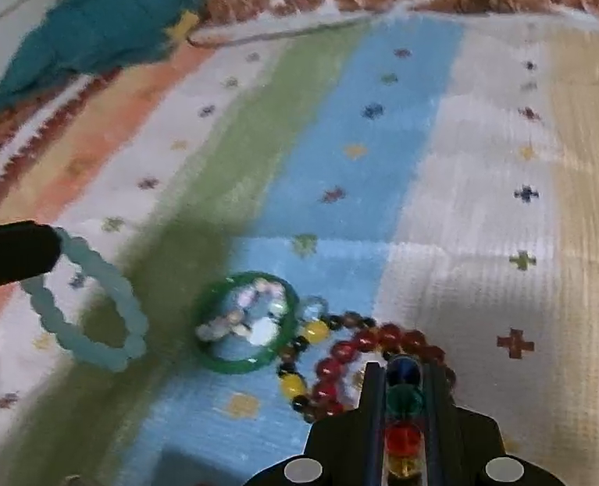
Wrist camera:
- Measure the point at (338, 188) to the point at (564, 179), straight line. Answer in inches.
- approx 6.6 inches
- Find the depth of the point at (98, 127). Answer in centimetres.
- I'd say 57.4 centimetres.
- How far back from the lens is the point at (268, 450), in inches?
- It's 9.2 inches away.
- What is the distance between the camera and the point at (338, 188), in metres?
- Roughly 0.360 metres from the viewpoint.
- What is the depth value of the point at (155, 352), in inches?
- I'd say 11.8 inches.
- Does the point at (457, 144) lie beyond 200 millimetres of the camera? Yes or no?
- Yes.
